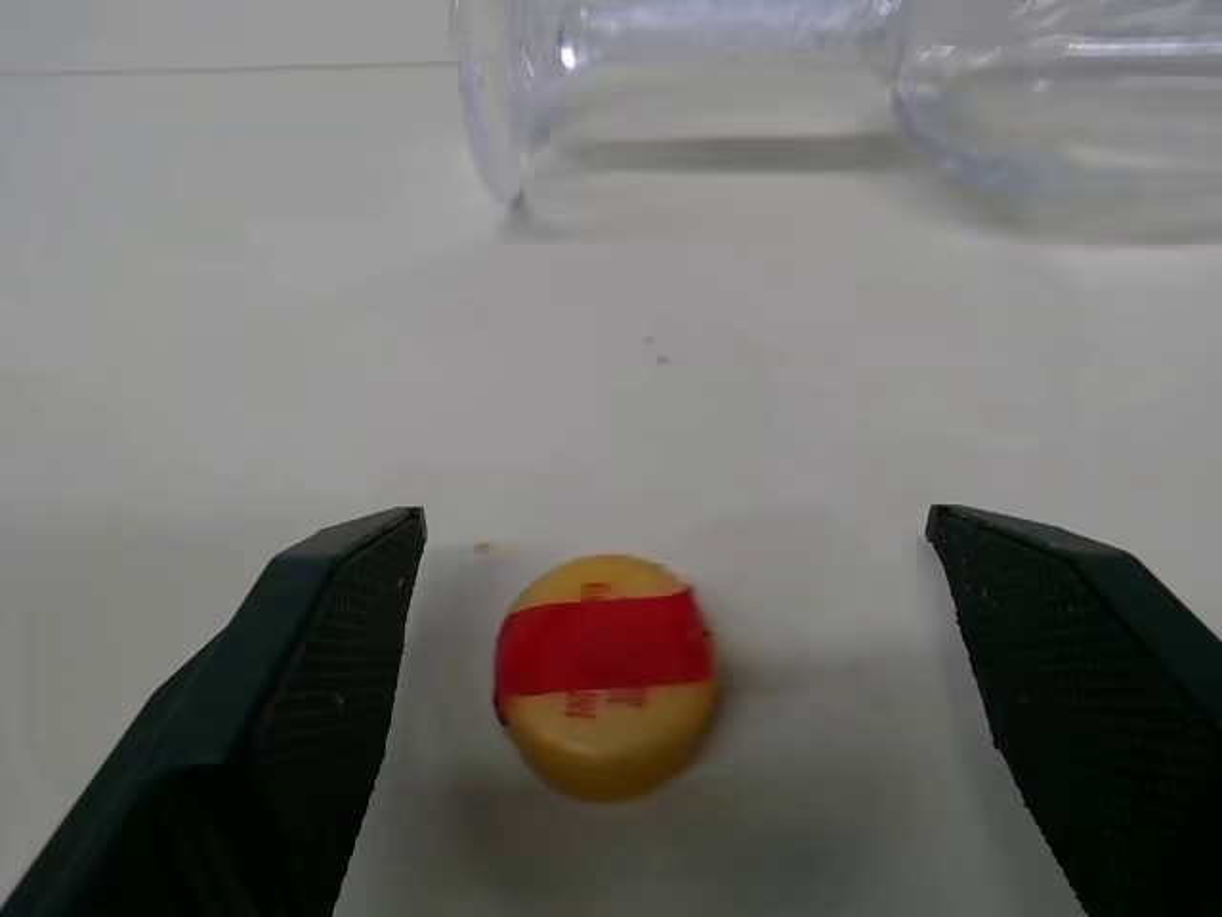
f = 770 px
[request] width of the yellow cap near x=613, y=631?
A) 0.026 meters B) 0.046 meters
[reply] A) 0.026 meters
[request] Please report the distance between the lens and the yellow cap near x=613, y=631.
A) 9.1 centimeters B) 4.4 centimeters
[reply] A) 9.1 centimeters
